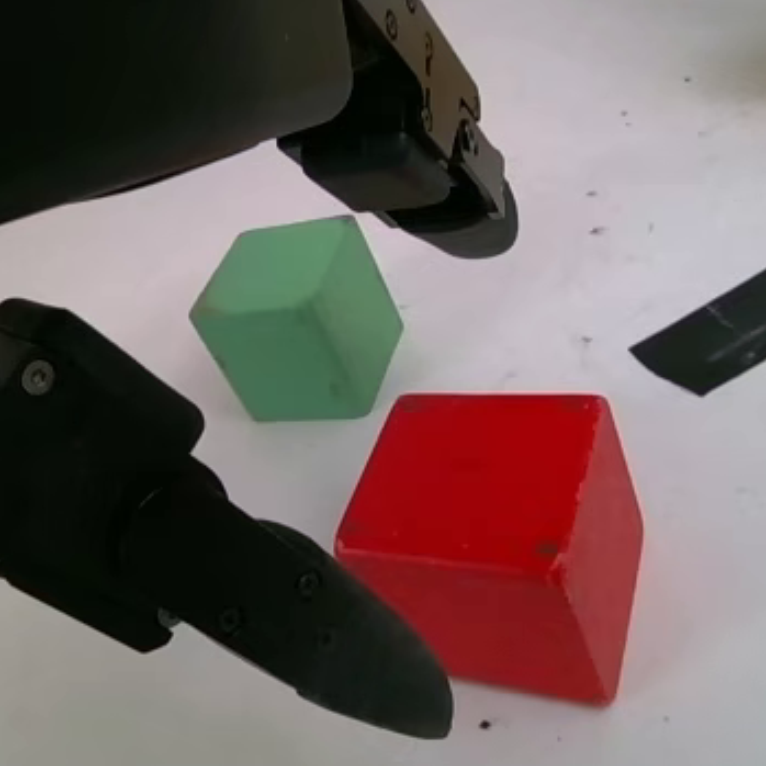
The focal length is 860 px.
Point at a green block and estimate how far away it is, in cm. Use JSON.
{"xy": [299, 323], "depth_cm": 25.5}
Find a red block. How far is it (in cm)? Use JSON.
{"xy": [492, 521], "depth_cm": 16.0}
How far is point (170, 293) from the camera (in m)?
0.379
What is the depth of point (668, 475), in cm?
20.6
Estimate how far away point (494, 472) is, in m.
0.168
